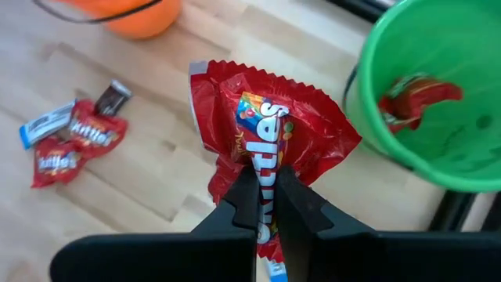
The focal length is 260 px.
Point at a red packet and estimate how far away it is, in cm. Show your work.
Pixel: (59, 161)
Opposite edges: (34, 161), (83, 165)
Apparent span = sqrt((83 - 34)^2 + (165 - 161)^2) = 49 px
Actual span: about 5.8 cm
Depth = focal length * actual span / apparent span = 260 * 5.8 / 49 = 30.8 cm
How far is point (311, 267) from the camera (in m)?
0.061
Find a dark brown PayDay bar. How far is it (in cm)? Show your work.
Pixel: (117, 94)
Opposite edges: (103, 114), (123, 85)
Apparent span = sqrt((123 - 103)^2 + (114 - 85)^2) = 35 px
Actual span: about 4.6 cm
Depth = focal length * actual span / apparent span = 260 * 4.6 / 35 = 34.2 cm
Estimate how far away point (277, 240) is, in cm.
10.4
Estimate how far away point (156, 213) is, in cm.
32.2
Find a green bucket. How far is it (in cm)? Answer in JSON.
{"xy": [435, 36], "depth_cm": 25.4}
